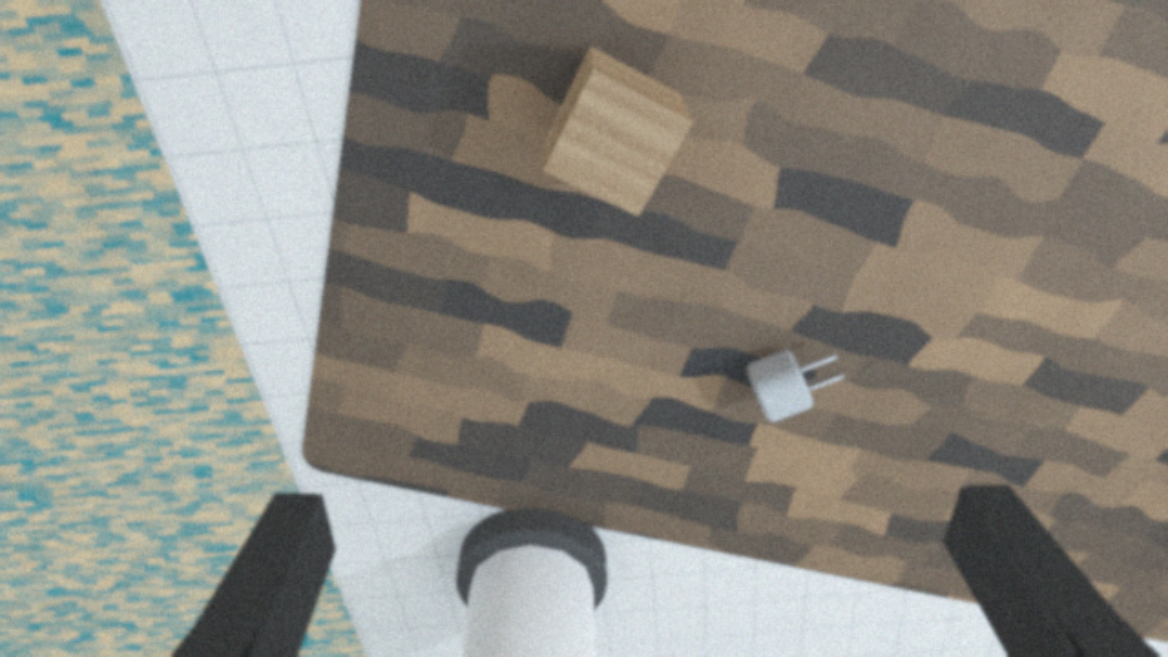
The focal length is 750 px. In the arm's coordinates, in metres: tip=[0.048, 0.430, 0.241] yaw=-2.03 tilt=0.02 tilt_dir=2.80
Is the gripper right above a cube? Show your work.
Cube: pixel (615, 132)
Going straight down, the gripper lands at: (602, 149)
Offset right in the picture ≈ 0.005 m
Offset up in the picture ≈ 0.006 m
Picture right, in the arm's axes = (cos(yaw), sin(yaw)) = (cos(-2.03), sin(-2.03)) = (-0.443, -0.896)
Picture up, in the arm's axes = (-sin(yaw), cos(yaw)) = (0.896, -0.443)
Move = offset right × picture right + offset up × picture up = 0.005 × (-0.443, -0.896) + 0.006 × (0.896, -0.443) = (0.003, -0.007) m
New position = tip + move = (0.048, 0.430) + (0.003, -0.007) = (0.051, 0.423) m
Length of the move = √(0.003² + (-0.007)²) = 0.008 m
Lined up (within 0.02 m)? 0.008 < 0.02, so yes
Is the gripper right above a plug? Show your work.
Plug: pixel (787, 382)
Going straight down, the gripper lands at: (602, 149)
Offset right in the picture ≈ 0.090 m
Offset up in the picture ≈ -0.121 m
Picture right, in the arm's axes = (cos(yaw), sin(yaw)) = (cos(-2.03), sin(-2.03)) = (-0.443, -0.896)
Picture up, in the arm's axes = (-sin(yaw), cos(yaw)) = (0.896, -0.443)
Move = offset right × picture right + offset up × picture up = 0.090 × (-0.443, -0.896) + (-0.121) × (0.896, -0.443) = (-0.148, -0.027) m
New position = tip + move = (0.048, 0.430) + (-0.148, -0.027) = (-0.100, 0.403) m
Length of the move = √((-0.148)² + (-0.027)²) = 0.150 m
Lined up (within 0.02 m)? 0.150 ≥ 0.02, so no
